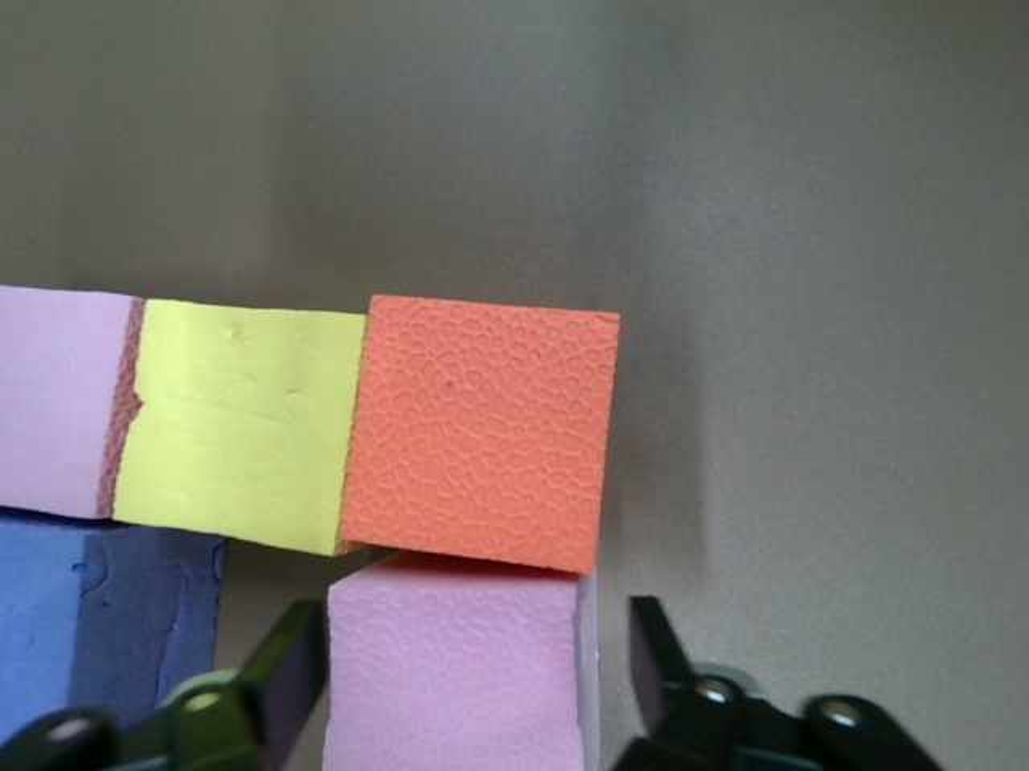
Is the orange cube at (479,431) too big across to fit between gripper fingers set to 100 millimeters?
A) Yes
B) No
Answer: B) No
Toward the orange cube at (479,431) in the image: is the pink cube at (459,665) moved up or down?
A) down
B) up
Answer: B) up
